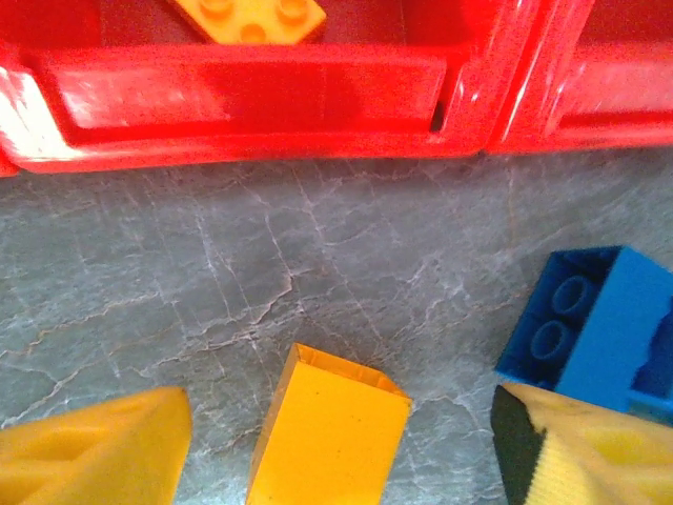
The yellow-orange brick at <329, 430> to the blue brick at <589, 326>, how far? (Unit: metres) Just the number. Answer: 0.076
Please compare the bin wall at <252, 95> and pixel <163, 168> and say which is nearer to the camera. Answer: bin wall at <252, 95>
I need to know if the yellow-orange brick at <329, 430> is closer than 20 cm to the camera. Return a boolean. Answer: True
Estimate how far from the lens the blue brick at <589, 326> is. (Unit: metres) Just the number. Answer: 0.112
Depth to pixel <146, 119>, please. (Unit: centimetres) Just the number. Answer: 9.6
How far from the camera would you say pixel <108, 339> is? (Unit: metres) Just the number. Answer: 0.127
